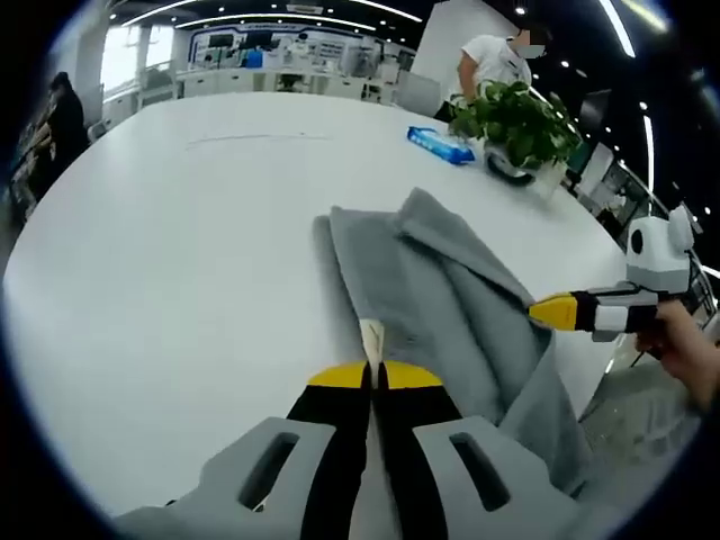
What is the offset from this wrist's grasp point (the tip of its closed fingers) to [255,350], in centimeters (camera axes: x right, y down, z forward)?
(-7.2, 0.8, 1.2)

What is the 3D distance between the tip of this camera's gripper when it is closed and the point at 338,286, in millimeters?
76

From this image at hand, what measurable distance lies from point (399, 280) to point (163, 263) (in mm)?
204

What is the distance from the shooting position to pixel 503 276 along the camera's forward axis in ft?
0.622

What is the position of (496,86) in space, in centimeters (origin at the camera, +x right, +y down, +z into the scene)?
(36.3, -49.9, 46.4)

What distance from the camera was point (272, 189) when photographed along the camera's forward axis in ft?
0.853

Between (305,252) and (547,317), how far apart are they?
225 mm

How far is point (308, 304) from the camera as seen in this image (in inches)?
6.76

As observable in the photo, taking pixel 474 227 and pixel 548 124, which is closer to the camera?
pixel 474 227

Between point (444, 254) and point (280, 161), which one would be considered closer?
point (444, 254)

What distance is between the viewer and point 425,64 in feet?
8.798

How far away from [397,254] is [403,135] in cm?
52.0

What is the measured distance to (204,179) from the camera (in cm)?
24.4

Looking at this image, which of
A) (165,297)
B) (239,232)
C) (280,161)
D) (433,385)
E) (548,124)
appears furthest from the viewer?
(548,124)

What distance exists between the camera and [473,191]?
0.422m

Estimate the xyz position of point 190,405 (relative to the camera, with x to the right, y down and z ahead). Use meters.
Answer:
(-0.110, 0.089, 0.095)

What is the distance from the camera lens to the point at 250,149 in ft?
1.062

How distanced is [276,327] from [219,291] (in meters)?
0.055

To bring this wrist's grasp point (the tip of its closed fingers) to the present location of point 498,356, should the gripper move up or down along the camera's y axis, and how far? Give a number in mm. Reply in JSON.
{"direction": "down", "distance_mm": 22}

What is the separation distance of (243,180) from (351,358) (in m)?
0.248

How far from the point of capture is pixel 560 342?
207 mm

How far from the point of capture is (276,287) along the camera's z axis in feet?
0.571

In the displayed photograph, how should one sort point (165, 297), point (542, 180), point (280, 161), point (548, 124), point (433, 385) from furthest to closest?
point (542, 180)
point (548, 124)
point (280, 161)
point (165, 297)
point (433, 385)

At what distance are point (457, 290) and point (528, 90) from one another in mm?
674

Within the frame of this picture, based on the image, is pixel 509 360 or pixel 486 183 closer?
pixel 509 360

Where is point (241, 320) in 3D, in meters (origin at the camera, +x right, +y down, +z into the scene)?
(-0.090, 0.041, 0.147)

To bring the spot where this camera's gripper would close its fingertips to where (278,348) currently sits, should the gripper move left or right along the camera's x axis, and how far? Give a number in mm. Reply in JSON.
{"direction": "left", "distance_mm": 57}
